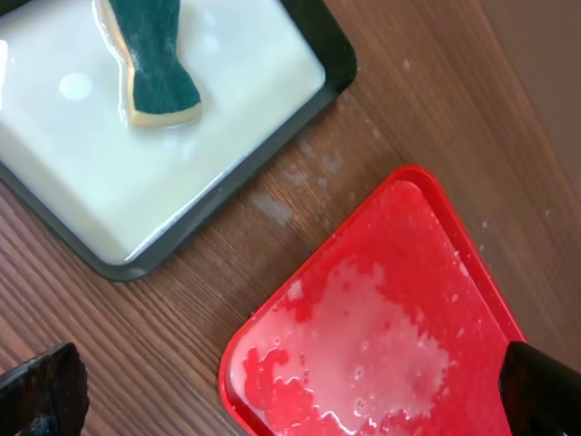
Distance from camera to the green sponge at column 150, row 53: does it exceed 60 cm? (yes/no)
No.
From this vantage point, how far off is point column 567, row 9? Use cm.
44.8
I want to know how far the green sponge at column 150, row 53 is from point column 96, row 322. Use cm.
19.1
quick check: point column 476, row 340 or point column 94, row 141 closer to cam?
point column 94, row 141
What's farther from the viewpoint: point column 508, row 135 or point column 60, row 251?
point column 508, row 135
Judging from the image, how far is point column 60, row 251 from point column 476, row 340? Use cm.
43.5
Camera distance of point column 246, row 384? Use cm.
34.2
